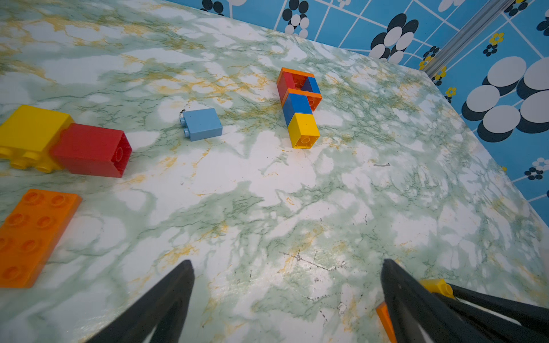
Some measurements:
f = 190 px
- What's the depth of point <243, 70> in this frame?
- ~34.2 centimetres
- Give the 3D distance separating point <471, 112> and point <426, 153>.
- ~42.6 centimetres
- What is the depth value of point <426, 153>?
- ~43.0 centimetres
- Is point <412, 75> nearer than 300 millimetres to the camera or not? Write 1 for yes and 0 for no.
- 0
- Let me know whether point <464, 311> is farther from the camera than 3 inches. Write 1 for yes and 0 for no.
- 1
